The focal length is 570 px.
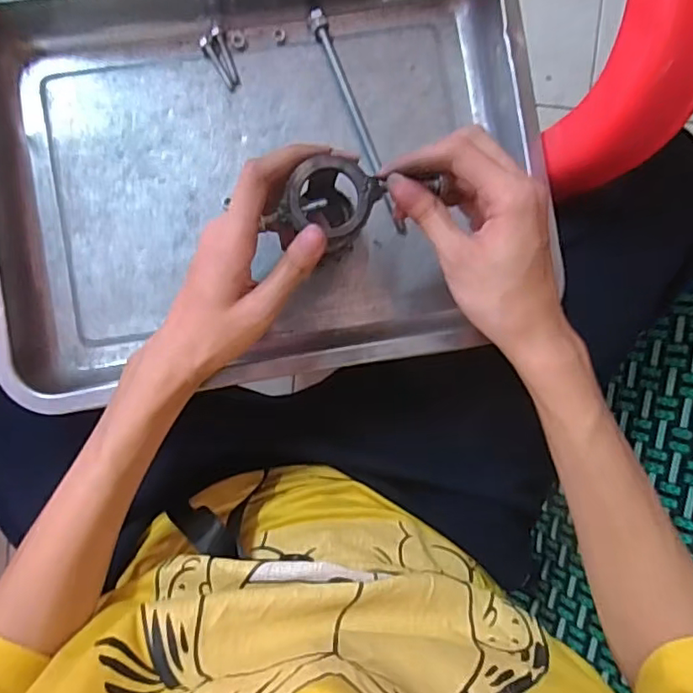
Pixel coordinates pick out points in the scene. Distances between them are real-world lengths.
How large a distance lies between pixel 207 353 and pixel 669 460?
50.8 centimetres

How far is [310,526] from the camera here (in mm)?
427

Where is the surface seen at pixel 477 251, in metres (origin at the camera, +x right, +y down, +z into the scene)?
(0.073, -0.054, 0.328)

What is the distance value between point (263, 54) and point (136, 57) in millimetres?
96

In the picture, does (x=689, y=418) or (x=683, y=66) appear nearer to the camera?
(x=683, y=66)

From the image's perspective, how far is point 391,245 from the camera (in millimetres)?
440

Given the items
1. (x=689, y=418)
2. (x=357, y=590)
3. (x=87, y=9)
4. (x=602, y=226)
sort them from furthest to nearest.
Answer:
(x=689, y=418)
(x=602, y=226)
(x=87, y=9)
(x=357, y=590)

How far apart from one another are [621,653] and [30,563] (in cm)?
35.6

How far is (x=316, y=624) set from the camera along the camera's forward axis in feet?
1.148

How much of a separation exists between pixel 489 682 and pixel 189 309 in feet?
0.869

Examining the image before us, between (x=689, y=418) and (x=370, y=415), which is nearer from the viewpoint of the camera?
(x=370, y=415)

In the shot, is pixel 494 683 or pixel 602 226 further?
pixel 602 226

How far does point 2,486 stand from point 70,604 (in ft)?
0.544

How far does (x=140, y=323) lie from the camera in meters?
0.423

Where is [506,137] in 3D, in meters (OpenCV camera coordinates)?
(0.113, -0.149, 0.419)

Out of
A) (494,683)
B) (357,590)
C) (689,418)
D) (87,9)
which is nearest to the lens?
(494,683)

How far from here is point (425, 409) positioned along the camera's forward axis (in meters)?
0.484

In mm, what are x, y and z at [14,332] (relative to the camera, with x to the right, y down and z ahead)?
(-226, -10, 377)

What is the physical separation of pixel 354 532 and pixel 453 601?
8.1 centimetres

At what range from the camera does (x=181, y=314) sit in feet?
1.111

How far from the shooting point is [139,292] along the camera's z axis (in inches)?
16.62

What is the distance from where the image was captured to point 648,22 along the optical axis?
314 mm

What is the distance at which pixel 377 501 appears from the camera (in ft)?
1.512
